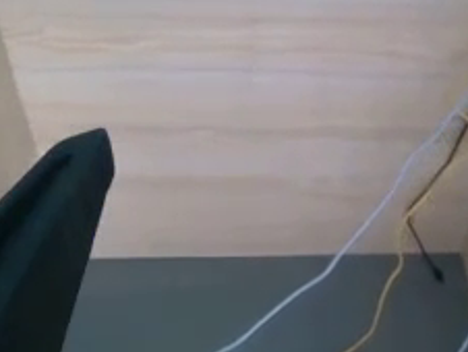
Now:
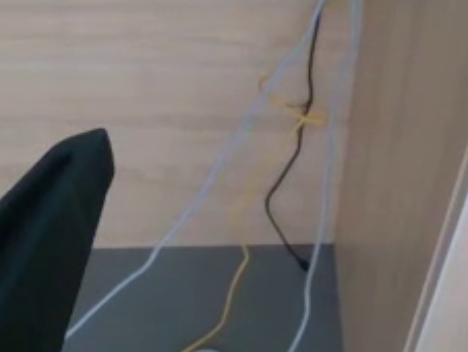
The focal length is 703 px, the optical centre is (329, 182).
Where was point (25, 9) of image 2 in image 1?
[220, 22]
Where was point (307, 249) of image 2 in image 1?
[438, 257]
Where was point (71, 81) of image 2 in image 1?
[246, 93]
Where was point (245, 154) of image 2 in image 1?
[398, 164]
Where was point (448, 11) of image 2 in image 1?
out of view
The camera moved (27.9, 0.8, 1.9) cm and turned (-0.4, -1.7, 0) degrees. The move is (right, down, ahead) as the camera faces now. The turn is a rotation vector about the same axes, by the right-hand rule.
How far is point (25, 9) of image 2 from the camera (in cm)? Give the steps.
Same point in image 1: (220, 22)
Lens distortion: small
Without the rotation = (220, 22) rotated by (0.4, 1.7, 0) degrees = (241, 18)
Parallax in x = 241 − 25 = 216 px
Pixels from centre = 241 − 329 = -88 px
Depth = (focal length × move right − pixels from centre × move ahead) / parallax = (703 × 27.9 − (-88) × 1.9) / 216 = (19613.7 − (-167.2)) / 216 = 19780.9 / 216 = 91.6 cm
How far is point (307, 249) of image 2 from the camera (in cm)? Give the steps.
Same point in image 1: (438, 257)
Lens distortion: small
Without the rotation = (438, 257) rotated by (0.4, 1.7, 0) degrees = (459, 252)
Parallax in x = 459 − 307 = 152 px
Pixels from centre = 459 − 329 = 130 px
Depth = (focal length × move right − pixels from centre × move ahead) / parallax = (703 × 27.9 − 130 × 1.9) / 152 = (19613.7 − 247) / 152 = 19366.7 / 152 = 127.4 cm
